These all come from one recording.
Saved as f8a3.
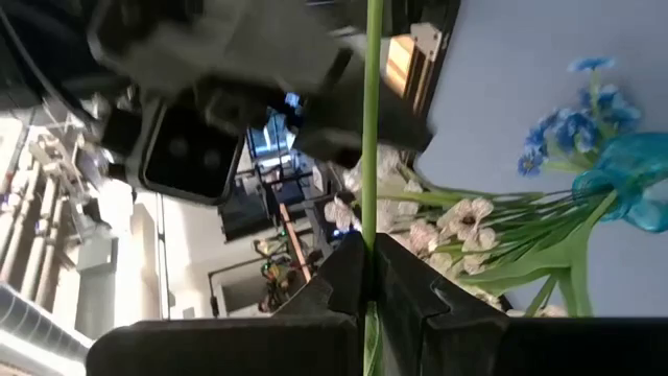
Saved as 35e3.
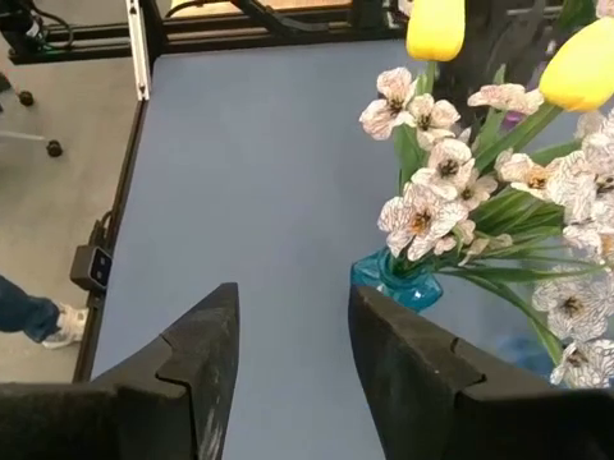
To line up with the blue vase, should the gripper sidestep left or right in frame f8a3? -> Right.
